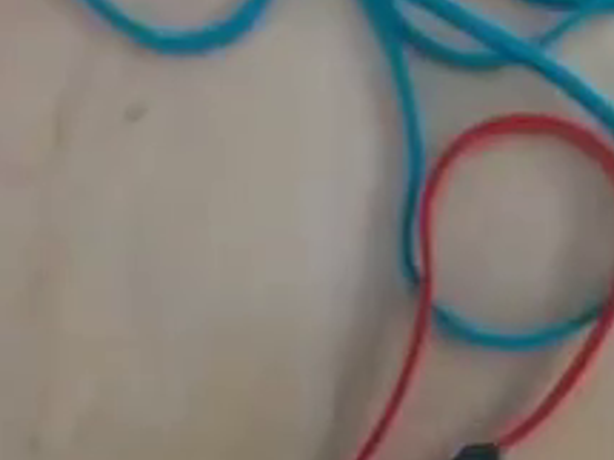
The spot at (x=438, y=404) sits 0.131 m from the camera.
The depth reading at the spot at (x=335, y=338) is 0.134 m.
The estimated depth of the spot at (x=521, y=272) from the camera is 0.133 m.
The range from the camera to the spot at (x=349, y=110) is 0.138 m.
